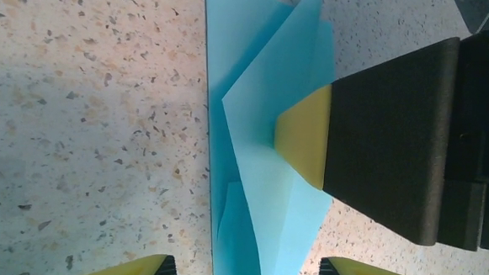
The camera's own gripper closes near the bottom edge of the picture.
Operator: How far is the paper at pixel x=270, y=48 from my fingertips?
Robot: Distance is 11.3 cm.
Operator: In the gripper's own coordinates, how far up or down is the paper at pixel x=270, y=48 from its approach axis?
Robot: Go 4.4 cm up.
